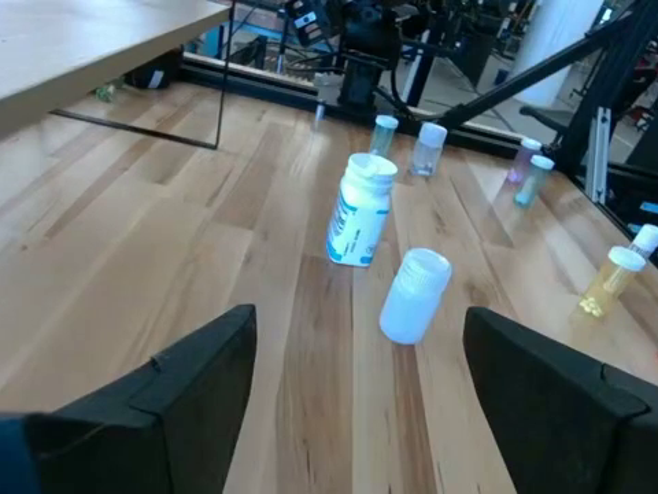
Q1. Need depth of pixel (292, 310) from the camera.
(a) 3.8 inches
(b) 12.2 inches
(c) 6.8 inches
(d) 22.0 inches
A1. b

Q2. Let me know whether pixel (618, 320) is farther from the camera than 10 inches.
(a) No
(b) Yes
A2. b

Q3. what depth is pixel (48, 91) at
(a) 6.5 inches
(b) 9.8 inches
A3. a

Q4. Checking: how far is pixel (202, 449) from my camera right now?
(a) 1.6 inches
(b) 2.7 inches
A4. b

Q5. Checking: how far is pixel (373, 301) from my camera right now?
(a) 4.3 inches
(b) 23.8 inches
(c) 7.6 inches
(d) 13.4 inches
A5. d

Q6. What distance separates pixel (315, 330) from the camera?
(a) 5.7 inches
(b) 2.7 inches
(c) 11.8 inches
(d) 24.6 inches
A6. c

